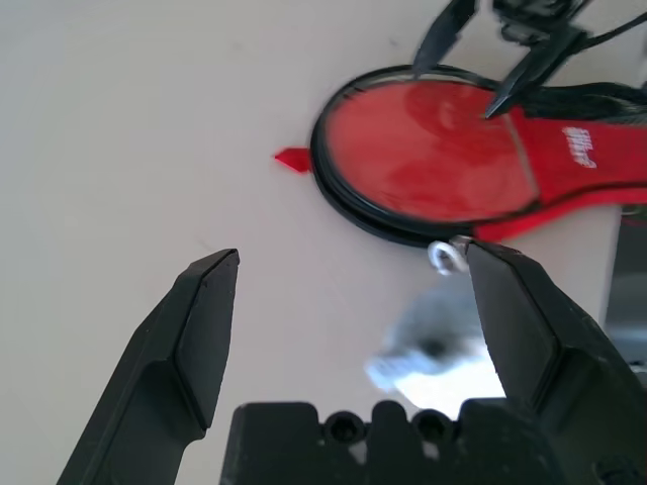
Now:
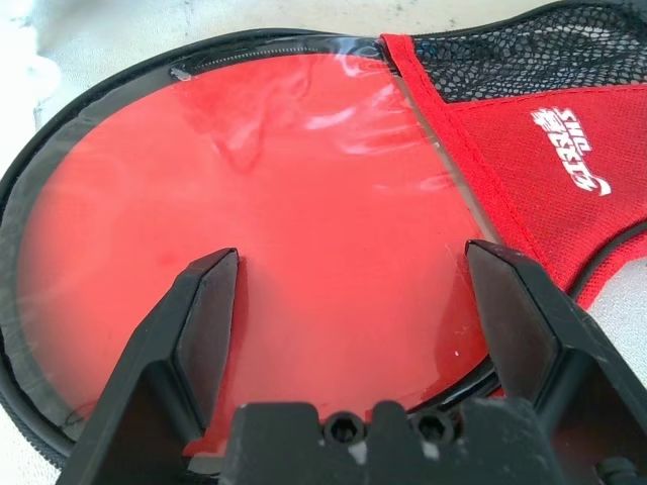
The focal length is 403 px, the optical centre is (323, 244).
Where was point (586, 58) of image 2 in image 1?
[609, 110]
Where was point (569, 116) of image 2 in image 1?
[585, 132]
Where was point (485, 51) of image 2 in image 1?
[552, 98]
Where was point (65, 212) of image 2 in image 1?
[335, 131]
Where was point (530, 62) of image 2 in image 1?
[576, 107]
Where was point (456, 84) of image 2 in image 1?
[532, 111]
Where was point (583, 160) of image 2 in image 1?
[586, 152]
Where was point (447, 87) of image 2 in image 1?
[527, 112]
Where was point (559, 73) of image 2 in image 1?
[590, 114]
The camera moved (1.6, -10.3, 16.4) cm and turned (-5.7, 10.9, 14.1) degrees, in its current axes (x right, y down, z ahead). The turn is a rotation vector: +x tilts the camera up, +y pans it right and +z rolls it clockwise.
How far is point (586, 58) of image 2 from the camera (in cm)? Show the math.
Match in image 1: (609, 110)
Lens distortion: small
Corrected for the turn = (609, 110) rotated by (5.7, -10.9, -14.1) degrees = (475, 26)
Parallax in x = 475 - 586 = -111 px
Pixels from centre = 475 - 323 = 152 px
Depth = (focal length * move right - pixels from centre * move ahead) / parallax = (403 * 1.6 - 152 * 16.4) / (-111) = (644.8 - 2492.8) / (-111) = -1848 / (-111) = 16.6 cm
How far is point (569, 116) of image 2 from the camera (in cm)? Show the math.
Match in image 1: (585, 132)
Lens distortion: small
Corrected for the turn = (585, 132) rotated by (5.7, -10.9, -14.1) degrees = (458, 51)
Parallax in x = 458 - 569 = -111 px
Pixels from centre = 458 - 323 = 135 px
Depth = (focal length * move right - pixels from centre * move ahead) / parallax = (403 * 1.6 - 135 * 16.4) / (-111) = (644.8 - 2214) / (-111) = -1569.2 / (-111) = 14.1 cm
